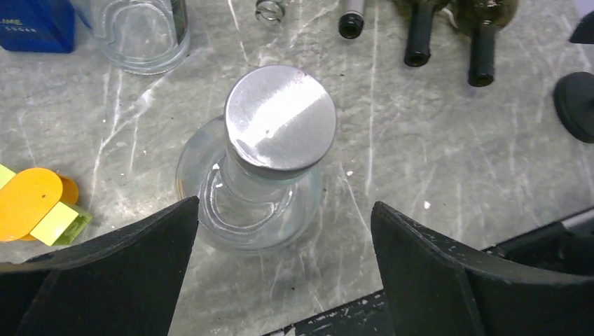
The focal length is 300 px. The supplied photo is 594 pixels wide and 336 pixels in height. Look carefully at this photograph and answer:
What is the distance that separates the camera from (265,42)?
36.2 centimetres

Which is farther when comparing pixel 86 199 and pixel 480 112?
pixel 480 112

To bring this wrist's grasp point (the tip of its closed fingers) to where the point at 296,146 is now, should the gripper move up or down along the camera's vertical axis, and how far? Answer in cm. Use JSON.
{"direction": "up", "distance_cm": 2.5}

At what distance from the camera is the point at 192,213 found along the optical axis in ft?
0.47

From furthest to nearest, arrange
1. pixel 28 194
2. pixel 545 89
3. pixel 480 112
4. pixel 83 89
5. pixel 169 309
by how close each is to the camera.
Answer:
pixel 545 89
pixel 480 112
pixel 83 89
pixel 28 194
pixel 169 309

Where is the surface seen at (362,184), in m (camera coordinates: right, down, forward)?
(0.078, 0.017, 0.354)

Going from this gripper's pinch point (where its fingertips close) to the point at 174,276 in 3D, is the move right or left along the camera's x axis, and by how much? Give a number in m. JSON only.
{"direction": "left", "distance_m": 0.043}

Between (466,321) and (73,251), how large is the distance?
102 mm

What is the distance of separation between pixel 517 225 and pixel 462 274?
16.57 inches

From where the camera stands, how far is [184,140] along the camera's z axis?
31.4cm

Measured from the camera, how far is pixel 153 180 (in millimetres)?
299

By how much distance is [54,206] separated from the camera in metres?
0.25

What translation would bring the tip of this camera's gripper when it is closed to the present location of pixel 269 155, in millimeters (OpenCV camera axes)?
(-2, -22, -57)

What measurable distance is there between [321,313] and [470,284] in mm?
276

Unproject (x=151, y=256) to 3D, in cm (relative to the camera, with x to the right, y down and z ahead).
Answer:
(-4.9, 2.9, 10.1)

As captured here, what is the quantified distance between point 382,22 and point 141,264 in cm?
42.8

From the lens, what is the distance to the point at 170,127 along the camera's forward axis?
314 millimetres

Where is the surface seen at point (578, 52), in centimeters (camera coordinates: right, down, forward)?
(47.7, -19.9, 50.6)

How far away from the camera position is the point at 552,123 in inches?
17.90

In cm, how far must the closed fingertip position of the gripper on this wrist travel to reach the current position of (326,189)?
19.6

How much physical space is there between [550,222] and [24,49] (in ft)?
2.14

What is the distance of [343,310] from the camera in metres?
0.32

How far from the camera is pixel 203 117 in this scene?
32.4cm

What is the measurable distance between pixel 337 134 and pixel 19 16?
0.31 metres

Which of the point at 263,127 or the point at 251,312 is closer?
the point at 263,127

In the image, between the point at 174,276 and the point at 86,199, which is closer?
the point at 174,276

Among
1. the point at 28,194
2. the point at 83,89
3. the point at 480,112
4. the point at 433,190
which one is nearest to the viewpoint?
the point at 28,194
